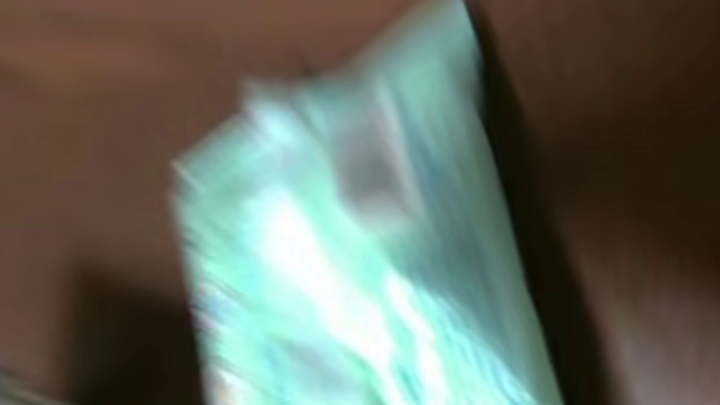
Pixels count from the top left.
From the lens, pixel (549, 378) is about 0.130 m away.
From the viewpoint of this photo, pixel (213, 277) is 0.164 m away.
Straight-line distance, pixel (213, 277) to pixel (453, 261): 0.058 m.
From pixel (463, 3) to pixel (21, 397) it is 0.143 m.
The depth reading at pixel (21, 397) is 0.177 m.
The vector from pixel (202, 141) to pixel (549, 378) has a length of 0.111 m.
